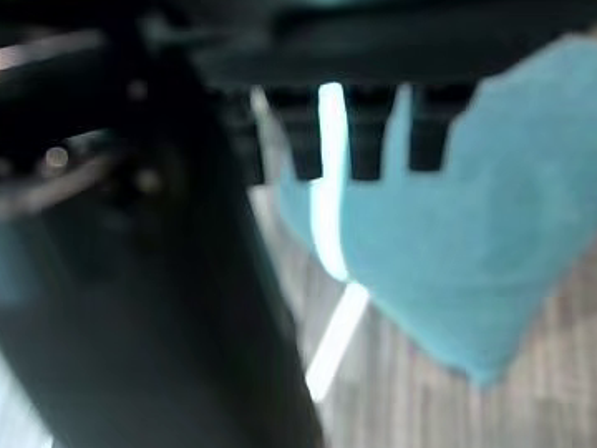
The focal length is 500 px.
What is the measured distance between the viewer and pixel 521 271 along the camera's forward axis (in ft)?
1.28

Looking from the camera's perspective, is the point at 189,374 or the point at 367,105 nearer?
the point at 189,374

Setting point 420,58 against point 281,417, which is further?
point 281,417

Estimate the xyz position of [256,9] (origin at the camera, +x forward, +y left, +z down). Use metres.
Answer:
(0.054, 0.005, -0.024)

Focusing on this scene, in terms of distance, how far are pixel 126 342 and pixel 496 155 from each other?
0.33 metres

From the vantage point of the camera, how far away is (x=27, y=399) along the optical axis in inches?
3.18

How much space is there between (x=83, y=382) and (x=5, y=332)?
0.01 m

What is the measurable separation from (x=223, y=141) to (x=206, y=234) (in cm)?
1.4

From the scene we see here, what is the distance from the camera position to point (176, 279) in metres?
0.07

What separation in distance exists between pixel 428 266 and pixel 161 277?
38.0 cm

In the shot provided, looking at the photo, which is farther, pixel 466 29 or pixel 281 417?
pixel 281 417

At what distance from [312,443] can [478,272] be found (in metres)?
0.34

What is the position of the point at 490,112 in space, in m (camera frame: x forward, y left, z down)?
(0.341, -0.138, -0.080)

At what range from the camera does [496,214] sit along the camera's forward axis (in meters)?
0.37

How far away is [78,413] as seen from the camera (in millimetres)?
81

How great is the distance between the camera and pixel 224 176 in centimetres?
7.5

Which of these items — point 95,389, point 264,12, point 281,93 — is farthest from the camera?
point 281,93

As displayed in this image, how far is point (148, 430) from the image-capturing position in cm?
8.4

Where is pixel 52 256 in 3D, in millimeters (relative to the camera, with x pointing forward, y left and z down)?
(66, 30, 4)

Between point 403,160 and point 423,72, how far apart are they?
33.9 centimetres

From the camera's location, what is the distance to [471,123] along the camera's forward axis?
351 mm

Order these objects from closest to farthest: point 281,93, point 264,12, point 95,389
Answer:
1. point 264,12
2. point 95,389
3. point 281,93

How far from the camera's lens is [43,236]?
0.210 ft
